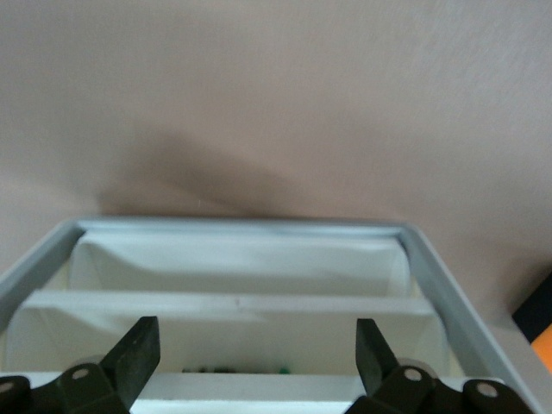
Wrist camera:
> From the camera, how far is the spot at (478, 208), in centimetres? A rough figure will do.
26 cm
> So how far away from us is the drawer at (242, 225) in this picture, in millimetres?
265 mm
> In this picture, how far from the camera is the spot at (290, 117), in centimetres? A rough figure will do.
23 cm
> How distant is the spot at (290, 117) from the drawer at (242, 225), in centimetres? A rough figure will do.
9 cm
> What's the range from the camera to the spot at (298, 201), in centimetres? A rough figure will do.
27 cm
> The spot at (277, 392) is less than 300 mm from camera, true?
Yes
